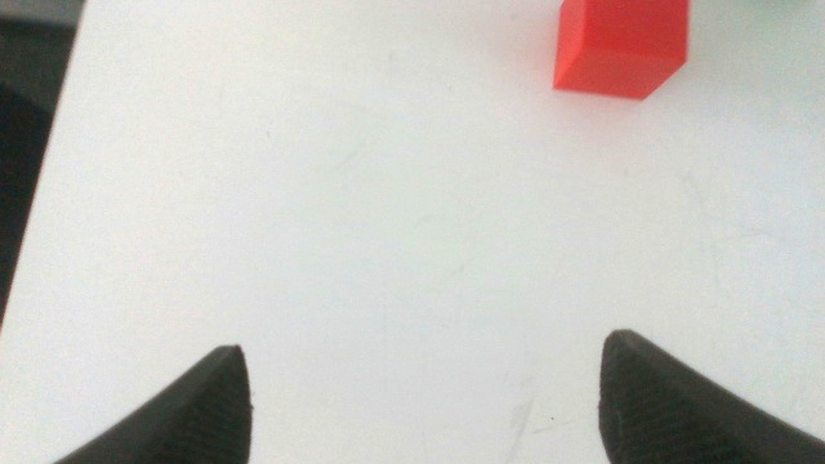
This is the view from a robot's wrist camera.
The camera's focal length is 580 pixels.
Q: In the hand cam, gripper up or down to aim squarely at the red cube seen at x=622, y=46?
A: up
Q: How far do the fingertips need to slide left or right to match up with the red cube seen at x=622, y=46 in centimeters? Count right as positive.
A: +9.2
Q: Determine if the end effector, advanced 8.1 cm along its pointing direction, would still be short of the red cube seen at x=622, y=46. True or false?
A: True
